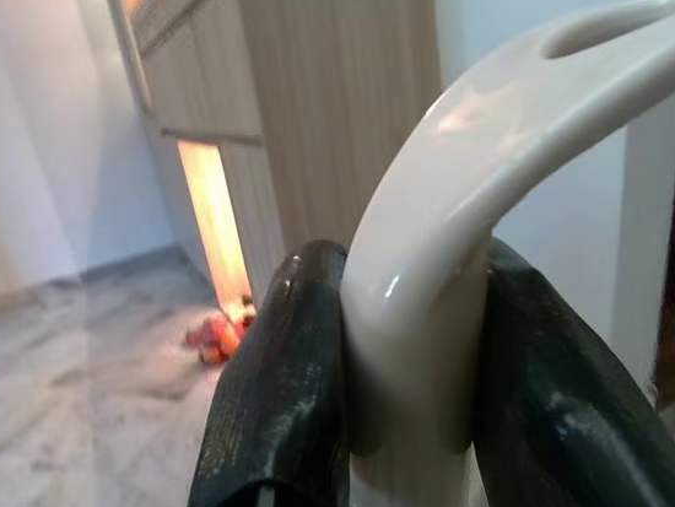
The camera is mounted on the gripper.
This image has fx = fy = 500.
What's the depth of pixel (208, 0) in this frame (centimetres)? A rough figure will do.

106 cm

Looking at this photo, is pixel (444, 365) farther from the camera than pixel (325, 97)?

no

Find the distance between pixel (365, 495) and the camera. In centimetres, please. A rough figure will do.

8 cm

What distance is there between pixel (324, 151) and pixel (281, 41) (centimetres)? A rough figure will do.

23 cm

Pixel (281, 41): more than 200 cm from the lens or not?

no

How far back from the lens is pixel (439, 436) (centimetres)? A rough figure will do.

7 cm

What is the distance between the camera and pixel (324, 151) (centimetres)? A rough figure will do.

103 cm

